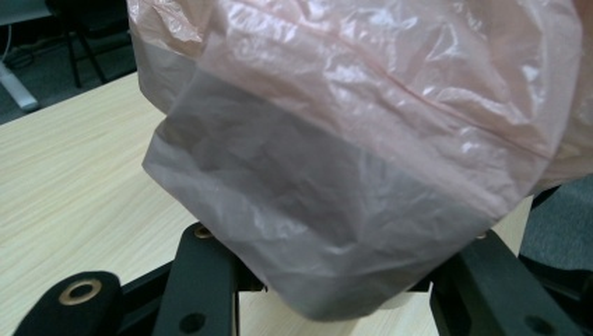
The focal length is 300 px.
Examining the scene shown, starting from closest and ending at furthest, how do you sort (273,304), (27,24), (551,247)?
(273,304), (551,247), (27,24)

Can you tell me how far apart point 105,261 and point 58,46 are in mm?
2164

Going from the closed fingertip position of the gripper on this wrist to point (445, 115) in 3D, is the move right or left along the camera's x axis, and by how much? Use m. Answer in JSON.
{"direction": "right", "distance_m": 0.019}

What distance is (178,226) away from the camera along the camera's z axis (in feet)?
1.018

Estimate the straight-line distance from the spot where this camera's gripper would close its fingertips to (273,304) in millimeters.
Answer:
189

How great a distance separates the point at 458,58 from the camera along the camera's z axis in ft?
0.201

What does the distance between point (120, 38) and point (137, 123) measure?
1.768m

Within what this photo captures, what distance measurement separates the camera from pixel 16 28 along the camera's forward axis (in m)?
1.666

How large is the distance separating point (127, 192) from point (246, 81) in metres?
0.330

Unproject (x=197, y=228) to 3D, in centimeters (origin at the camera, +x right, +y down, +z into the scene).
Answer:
(-2.6, 1.6, 8.0)

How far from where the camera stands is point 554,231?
116.1 centimetres

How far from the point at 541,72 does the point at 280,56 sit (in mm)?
52

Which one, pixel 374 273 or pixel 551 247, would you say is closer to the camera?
pixel 374 273

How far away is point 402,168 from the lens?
2.23 inches

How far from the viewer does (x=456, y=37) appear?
2.48 inches

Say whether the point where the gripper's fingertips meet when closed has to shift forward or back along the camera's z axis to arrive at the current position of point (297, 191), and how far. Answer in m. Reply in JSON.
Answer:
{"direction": "back", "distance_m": 0.049}

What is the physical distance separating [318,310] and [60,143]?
0.445 metres

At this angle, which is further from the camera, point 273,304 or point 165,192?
point 165,192

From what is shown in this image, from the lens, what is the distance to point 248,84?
2.43 inches

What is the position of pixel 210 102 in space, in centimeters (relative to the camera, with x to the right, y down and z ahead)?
(-1.8, -1.4, 6.6)

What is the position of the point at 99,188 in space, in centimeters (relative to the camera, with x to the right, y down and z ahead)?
(-21.9, 2.3, 33.9)

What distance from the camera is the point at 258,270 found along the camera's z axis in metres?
0.068

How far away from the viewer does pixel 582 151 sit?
0.065 m

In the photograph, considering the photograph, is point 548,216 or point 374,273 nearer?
point 374,273

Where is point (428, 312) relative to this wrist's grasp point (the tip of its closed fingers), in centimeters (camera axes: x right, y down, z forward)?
(10.7, 12.1, 15.2)

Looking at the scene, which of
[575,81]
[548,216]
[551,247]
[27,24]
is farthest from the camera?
[27,24]

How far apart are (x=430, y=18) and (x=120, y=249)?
1.040 ft
